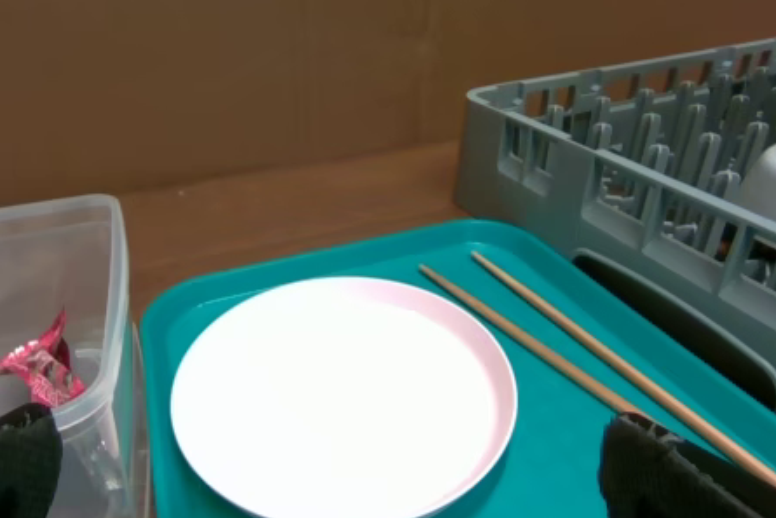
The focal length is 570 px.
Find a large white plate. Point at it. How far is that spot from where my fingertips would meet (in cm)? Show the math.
Where the fingertips would meet: pixel (327, 436), depth ≈ 9.5 cm
Large white plate: pixel (344, 389), depth ≈ 32.5 cm
Forward = object depth - fingertip depth = 32.5 - 9.5 = 23.0 cm
Right of the fingertips ≈ 0.8 cm
Down from the fingertips ≈ 5.4 cm
Straight-line distance = √(forward² + right² + down²) = √(23.0² + 0.8² + 5.4²) = 23.6 cm
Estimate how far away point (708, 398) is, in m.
0.308
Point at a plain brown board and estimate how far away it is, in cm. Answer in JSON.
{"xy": [23, 60], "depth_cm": 50.8}
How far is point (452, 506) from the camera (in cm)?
26.3
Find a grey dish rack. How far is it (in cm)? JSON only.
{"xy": [607, 154], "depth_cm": 37.4}
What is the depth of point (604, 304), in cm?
37.6
